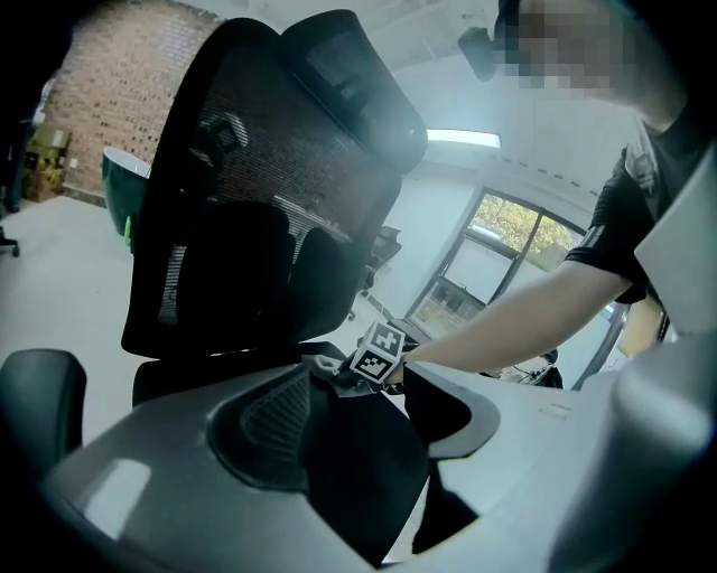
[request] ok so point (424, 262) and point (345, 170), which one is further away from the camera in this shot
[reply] point (424, 262)
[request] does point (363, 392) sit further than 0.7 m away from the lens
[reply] nope
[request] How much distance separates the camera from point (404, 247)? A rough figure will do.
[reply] 2.7 m
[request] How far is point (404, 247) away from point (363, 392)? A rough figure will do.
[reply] 2.6 m
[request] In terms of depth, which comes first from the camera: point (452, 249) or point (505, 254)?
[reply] point (505, 254)
